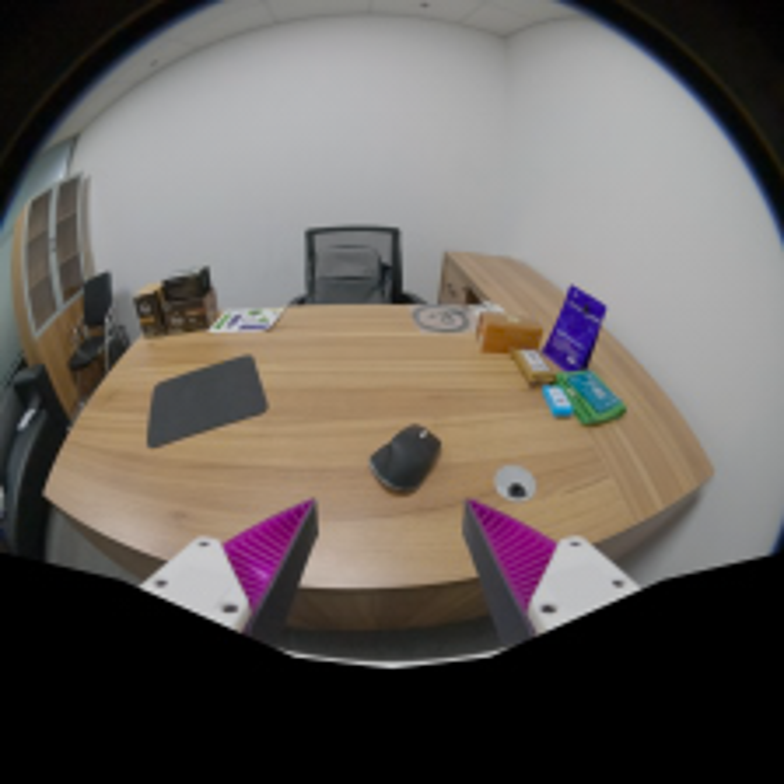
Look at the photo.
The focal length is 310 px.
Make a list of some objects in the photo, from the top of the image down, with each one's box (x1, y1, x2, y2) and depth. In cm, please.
black office chair: [290, 228, 424, 304], 116.1 cm
brown cardboard box: [133, 284, 168, 336], 64.0 cm
purple sign: [542, 287, 606, 371], 64.4 cm
brown cardboard box: [164, 290, 217, 336], 69.0 cm
white printed paper: [210, 308, 284, 332], 78.2 cm
brown cardboard box: [476, 312, 542, 354], 67.2 cm
dark gray mouse pad: [147, 357, 266, 448], 54.8 cm
green packet: [556, 371, 626, 424], 53.7 cm
small blue box: [542, 385, 574, 416], 55.7 cm
black computer mouse: [371, 424, 441, 494], 40.2 cm

